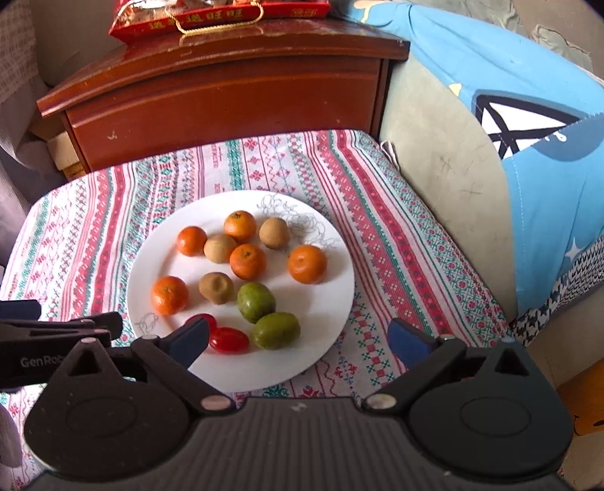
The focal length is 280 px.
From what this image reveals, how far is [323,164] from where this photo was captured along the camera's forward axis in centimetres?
35.0

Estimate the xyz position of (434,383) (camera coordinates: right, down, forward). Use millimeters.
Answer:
(37, 35, 64)

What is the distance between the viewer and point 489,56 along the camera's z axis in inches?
6.23

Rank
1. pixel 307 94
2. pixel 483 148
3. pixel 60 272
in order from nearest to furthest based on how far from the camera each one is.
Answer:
pixel 483 148
pixel 60 272
pixel 307 94

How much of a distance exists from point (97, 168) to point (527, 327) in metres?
0.616

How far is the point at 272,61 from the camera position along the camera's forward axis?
0.275 m

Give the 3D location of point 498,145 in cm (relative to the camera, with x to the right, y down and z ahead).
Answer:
(17.4, -9.5, 18.6)

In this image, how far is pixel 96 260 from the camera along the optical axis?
0.827 ft

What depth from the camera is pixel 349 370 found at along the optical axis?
202mm

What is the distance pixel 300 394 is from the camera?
189 millimetres

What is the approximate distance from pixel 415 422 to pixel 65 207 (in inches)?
17.77

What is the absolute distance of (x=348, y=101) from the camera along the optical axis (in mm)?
342

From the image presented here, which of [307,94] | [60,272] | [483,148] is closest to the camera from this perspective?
[483,148]

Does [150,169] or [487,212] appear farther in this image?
[150,169]

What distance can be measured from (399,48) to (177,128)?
1.014 feet

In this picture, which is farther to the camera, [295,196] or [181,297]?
[295,196]

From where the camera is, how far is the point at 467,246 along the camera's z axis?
26.1 centimetres

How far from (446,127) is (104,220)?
417 millimetres

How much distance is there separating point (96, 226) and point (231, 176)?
187 mm

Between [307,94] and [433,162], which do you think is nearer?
[433,162]

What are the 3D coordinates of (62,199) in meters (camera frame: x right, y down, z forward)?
(-0.347, -0.081, 0.298)

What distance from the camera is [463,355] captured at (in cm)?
7.4

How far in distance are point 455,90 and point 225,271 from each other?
0.290 meters
